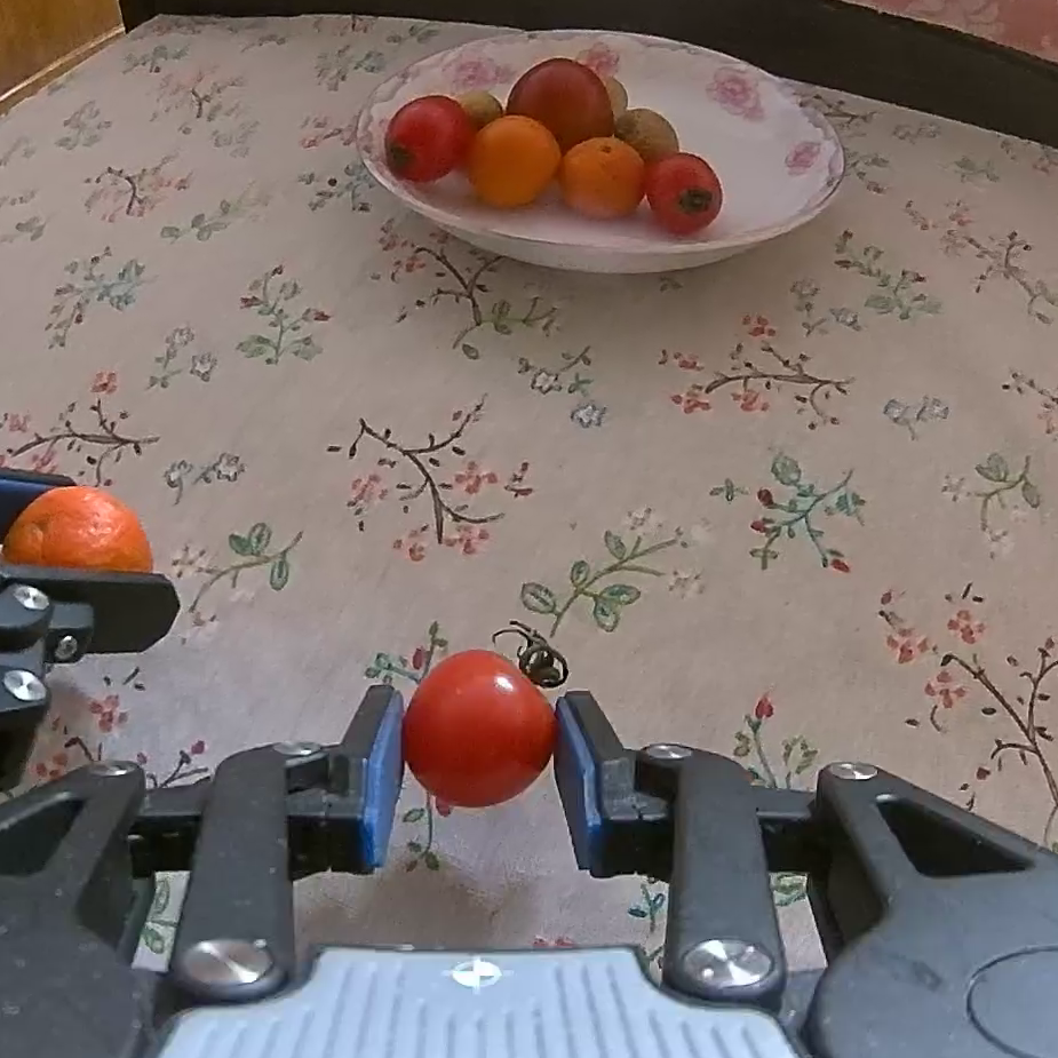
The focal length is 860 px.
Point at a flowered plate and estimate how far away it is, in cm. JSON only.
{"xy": [774, 153], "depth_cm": 30.5}
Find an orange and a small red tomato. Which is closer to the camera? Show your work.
Orange: pixel (69, 525), depth ~ 17.1 cm
Small red tomato: pixel (476, 726), depth ~ 13.3 cm
Comparison: 13.3 < 17.1
Answer: small red tomato
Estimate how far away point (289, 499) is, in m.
0.23
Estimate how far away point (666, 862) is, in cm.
9.5
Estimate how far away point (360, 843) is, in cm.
9.3
